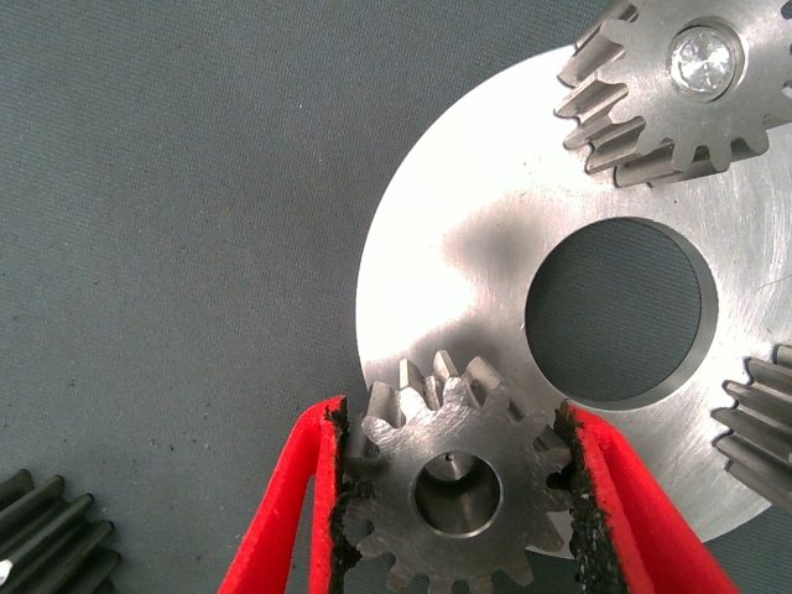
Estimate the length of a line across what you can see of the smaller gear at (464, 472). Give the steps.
Actual span ≈ 3.2 cm
Opposite edges: (357, 472), (551, 472)
Span in pixels = 551 - 357 = 194 px
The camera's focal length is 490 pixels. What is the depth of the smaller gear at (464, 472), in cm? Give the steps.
Distance = focal length · actual span / span in pixels = 490 · 3.2 / 194 = 8.1 cm
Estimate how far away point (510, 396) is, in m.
0.086
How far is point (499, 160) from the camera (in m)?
0.119
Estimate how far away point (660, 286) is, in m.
0.130
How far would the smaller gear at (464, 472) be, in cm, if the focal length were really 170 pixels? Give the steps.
Distance = focal length · actual span / span in pixels = 170 · 3.2 / 194 = 2.8 cm
